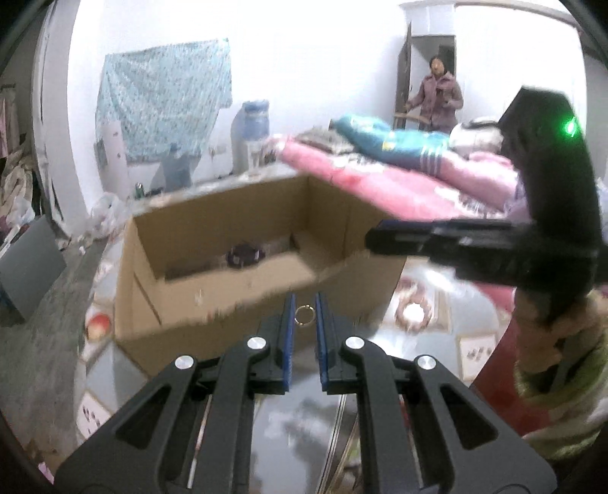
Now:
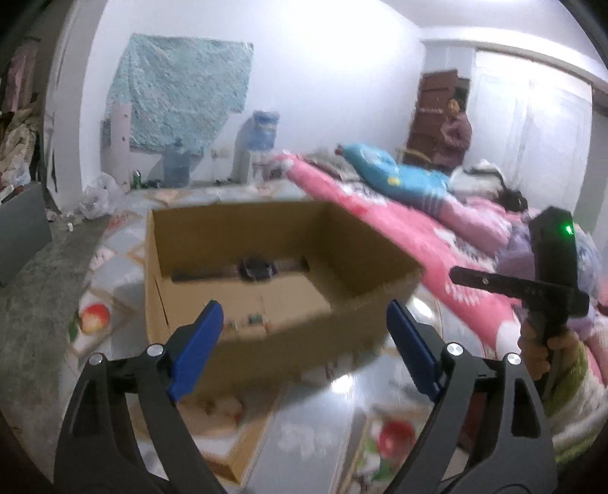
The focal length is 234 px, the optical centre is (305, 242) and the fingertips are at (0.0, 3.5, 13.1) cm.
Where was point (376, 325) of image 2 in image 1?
[365, 292]
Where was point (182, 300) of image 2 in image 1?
[174, 298]
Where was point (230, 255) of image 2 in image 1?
[219, 247]
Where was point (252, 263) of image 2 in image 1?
[240, 250]
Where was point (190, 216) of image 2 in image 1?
[172, 214]
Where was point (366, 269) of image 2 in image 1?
[352, 238]
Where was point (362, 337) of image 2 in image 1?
[356, 311]
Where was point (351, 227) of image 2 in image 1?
[332, 196]
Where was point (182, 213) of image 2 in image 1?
[164, 213]
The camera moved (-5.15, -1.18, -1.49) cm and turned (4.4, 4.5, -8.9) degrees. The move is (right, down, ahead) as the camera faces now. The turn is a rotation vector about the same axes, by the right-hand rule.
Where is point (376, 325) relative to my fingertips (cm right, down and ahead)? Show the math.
In image 1: (365, 292)
Lens distortion: too large to triangulate
Depth by eye ≈ 26.5 cm
Right of the camera ≈ 8.7 cm
Down from the camera ≈ 10.2 cm
Offset = (right, down, depth) - fingertips = (8.7, 10.2, 26.5) - (0.0, 3.5, 13.1) = (8.7, 6.7, 13.4) cm
Would closing now pinch that exact spot? no
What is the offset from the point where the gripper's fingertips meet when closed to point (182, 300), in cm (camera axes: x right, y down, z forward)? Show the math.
In image 1: (174, 298)
Lens distortion: too large to triangulate
Depth by eye ≈ 28.6 cm
Right of the camera ≈ -17.1 cm
Down from the camera ≈ 8.1 cm
Offset = (right, down, depth) - fingertips = (-17.1, 8.1, 28.6) - (0.0, 3.5, 13.1) = (-17.1, 4.6, 15.5) cm
Would closing now pinch that exact spot? no
